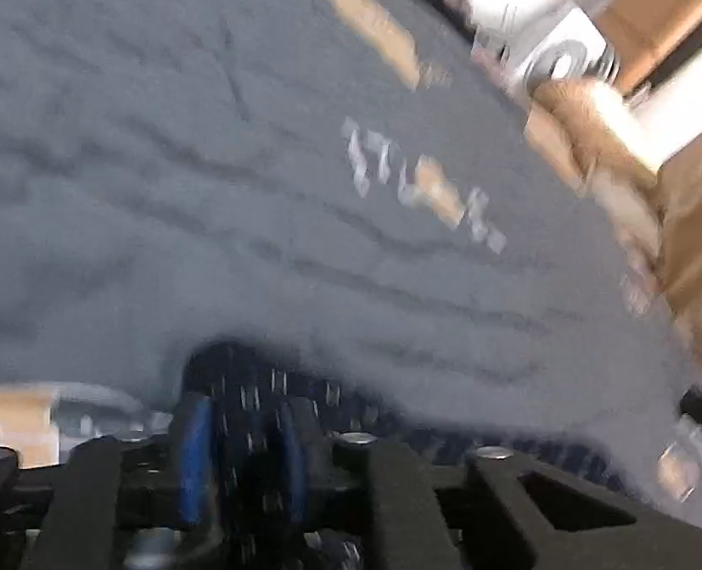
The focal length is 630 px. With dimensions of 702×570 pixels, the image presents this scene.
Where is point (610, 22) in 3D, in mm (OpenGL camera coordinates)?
(921, 872, -1931)

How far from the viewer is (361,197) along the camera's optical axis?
0.395 metres

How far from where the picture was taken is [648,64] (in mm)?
1848

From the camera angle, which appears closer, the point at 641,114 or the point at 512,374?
the point at 512,374

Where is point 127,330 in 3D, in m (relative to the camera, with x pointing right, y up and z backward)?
(-0.071, -0.015, -0.194)

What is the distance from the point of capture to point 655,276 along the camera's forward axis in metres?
1.716

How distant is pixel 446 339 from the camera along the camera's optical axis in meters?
0.367

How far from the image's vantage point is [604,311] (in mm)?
681

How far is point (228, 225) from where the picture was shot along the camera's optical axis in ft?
0.890

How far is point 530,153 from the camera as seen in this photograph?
37.52 inches

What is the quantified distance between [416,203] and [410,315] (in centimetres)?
13.6

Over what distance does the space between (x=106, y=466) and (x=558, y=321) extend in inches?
19.88

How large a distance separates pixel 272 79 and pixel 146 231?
9.04 inches

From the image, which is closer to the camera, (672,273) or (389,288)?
(389,288)

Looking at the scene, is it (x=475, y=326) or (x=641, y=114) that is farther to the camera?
(x=641, y=114)

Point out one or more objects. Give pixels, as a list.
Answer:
- garment (255,392)

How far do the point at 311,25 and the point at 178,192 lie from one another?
0.389 m

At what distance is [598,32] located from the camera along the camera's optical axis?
6.403 ft
